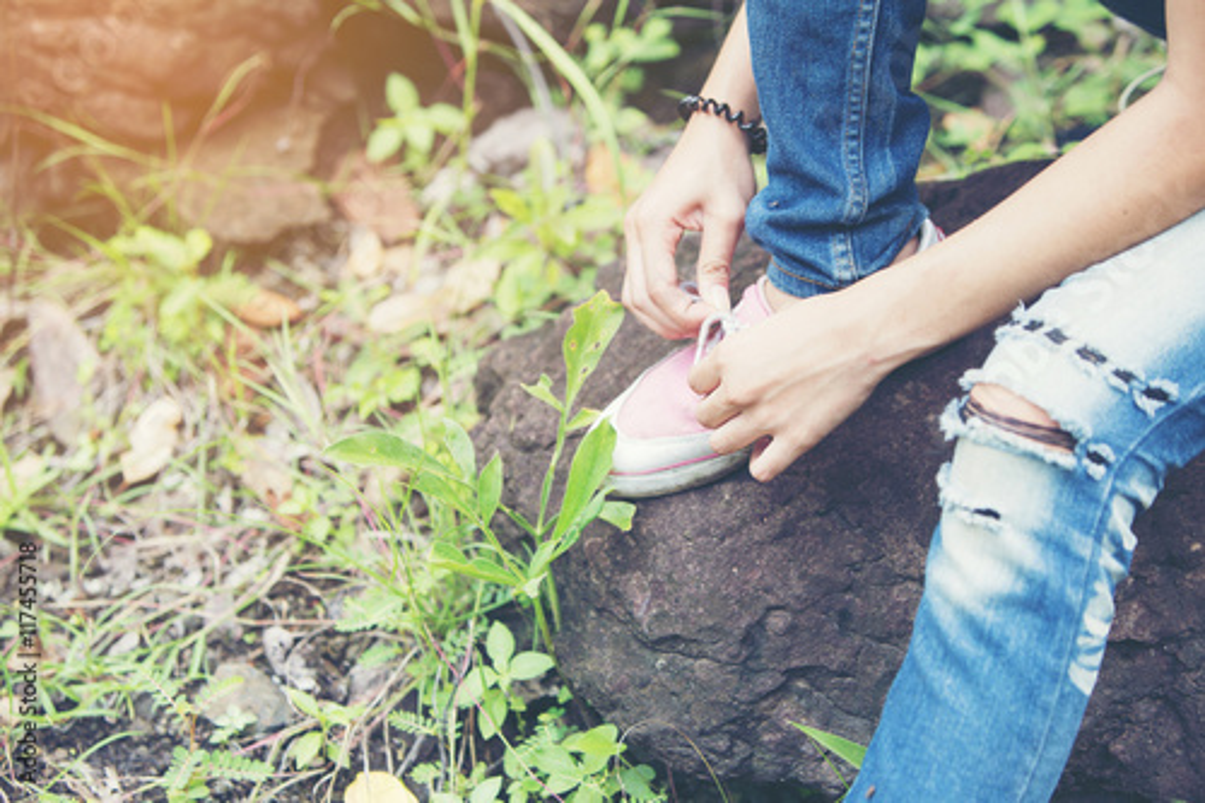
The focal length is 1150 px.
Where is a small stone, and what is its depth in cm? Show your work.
Position in the image: (249, 698)
Edge pixels: (213, 678), (290, 717)
Apparent size = sqrt((290 - 213)^2 + (717 - 678)^2) = 86 px
Real size ≈ 5.6 cm
Depth = focal length * real size / apparent size = 1150 * 5.6 / 86 = 74.9 cm
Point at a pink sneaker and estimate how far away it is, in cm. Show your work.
Position in the image: (673, 411)
Edge pixels: (613, 488), (926, 223)
Apparent size = sqrt((926 - 613)^2 + (488 - 223)^2) = 410 px
Real size ≈ 24.5 cm
Depth = focal length * real size / apparent size = 1150 * 24.5 / 410 = 68.7 cm
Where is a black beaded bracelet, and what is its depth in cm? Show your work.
Position in the image: (729, 114)
Edge pixels: (680, 100), (765, 138)
Apparent size = sqrt((765 - 680)^2 + (138 - 100)^2) = 93 px
Real size ≈ 5.8 cm
Depth = focal length * real size / apparent size = 1150 * 5.8 / 93 = 71.7 cm
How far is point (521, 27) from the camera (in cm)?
110.2
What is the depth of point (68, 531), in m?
0.875
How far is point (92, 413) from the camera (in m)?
0.951
